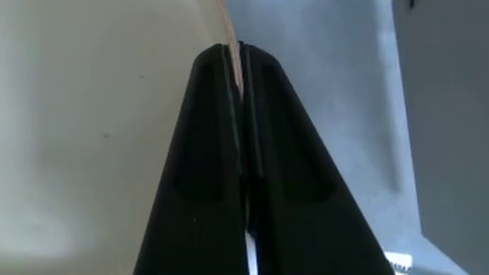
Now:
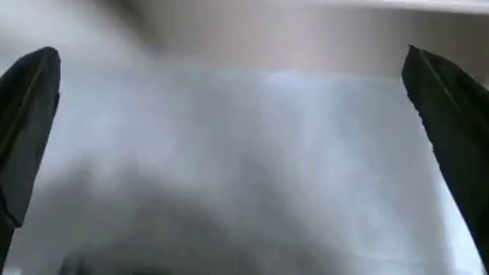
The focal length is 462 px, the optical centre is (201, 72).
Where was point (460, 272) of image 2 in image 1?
[409, 145]
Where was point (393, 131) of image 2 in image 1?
[357, 36]
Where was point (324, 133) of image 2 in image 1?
[300, 41]
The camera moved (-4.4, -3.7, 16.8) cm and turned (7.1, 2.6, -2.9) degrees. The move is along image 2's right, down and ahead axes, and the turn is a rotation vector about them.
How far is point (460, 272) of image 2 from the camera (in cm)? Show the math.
Match in image 1: (409, 145)
Lens distortion: small
With the camera's turn undone = (409, 145) rotated by (-7.1, -2.6, 2.9) degrees = (384, 213)
Parallax in x = 384 − 460 = -76 px
Pixels from centre = 384 − 201 = 183 px
Depth = (focal length × move right − pixels from centre × move ahead) ÷ parallax = (462 × (-4.4) − 183 × 16.8) ÷ (-76) = (-2032.8 − 3074.4) ÷ (-76) = -5107.2 ÷ (-76) = 67.2 cm
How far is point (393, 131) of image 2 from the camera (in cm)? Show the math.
Match in image 1: (357, 36)
Lens distortion: small
With the camera's turn undone = (357, 36) rotated by (-7.1, -2.6, 2.9) degrees = (334, 101)
Parallax in x = 334 − 393 = -59 px
Pixels from centre = 334 − 201 = 133 px
Depth = (focal length × move right − pixels from centre × move ahead) ÷ parallax = (462 × (-4.4) − 133 × 16.8) ÷ (-59) = (-2032.8 − 2234.4) ÷ (-59) = -4267.2 ÷ (-59) = 72.3 cm
